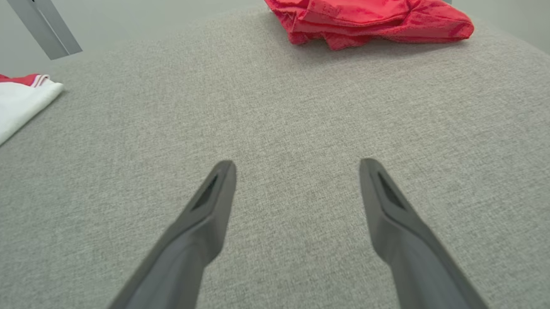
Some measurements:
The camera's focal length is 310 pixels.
**depth of point column 538, row 69
Reply in plain English.**
It's 22.8 centimetres away.

**How far from the camera would you say point column 390, row 256 is? Reply in plain English.**
Maybe 8.0 centimetres.

**Looking at this photo, is point column 26, row 192 farther from the camera than point column 378, row 270? Return a boolean.**
true

**how far is it point column 378, row 270 to point column 332, row 250
Reply in plain English.**
Around 2.3 centimetres.

